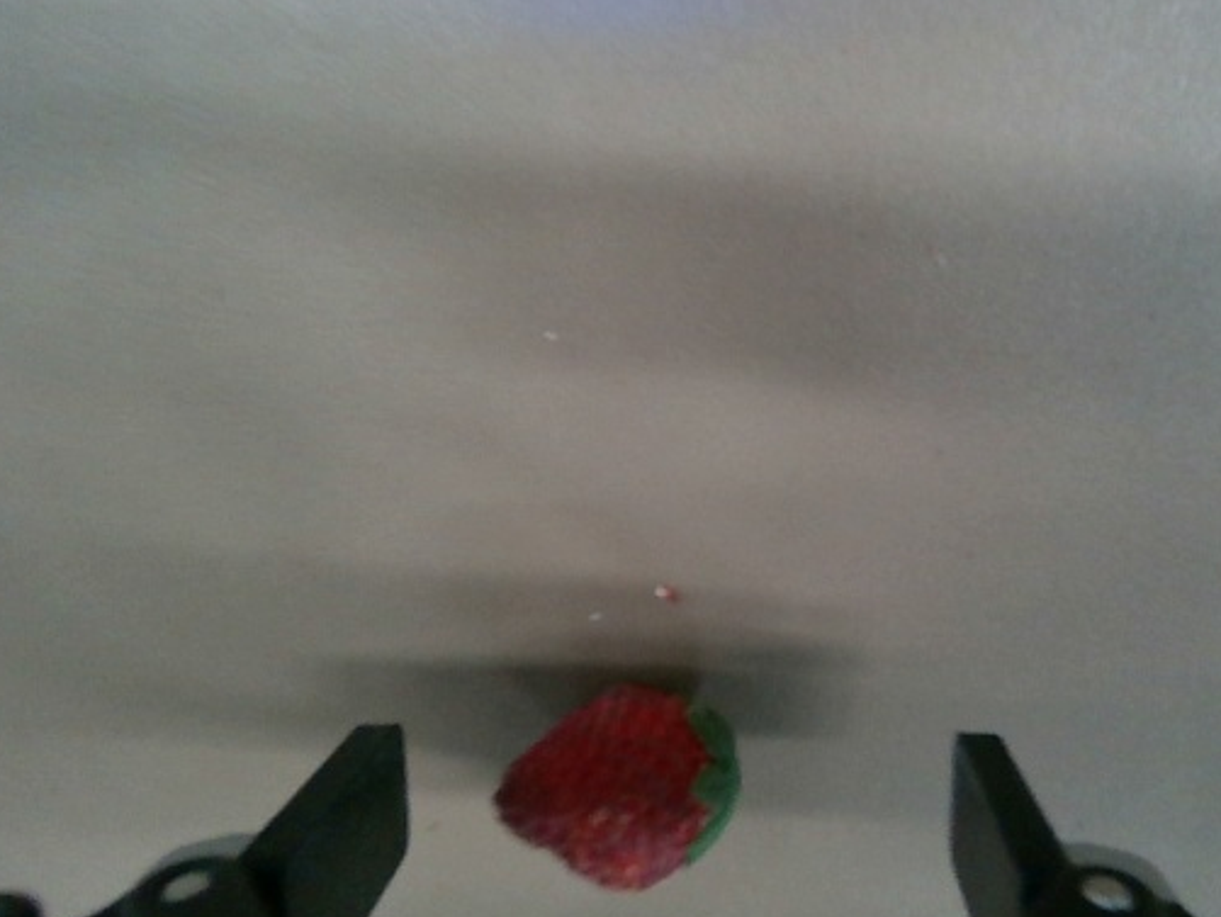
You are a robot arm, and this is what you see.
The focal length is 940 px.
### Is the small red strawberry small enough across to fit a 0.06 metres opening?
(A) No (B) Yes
(B) Yes

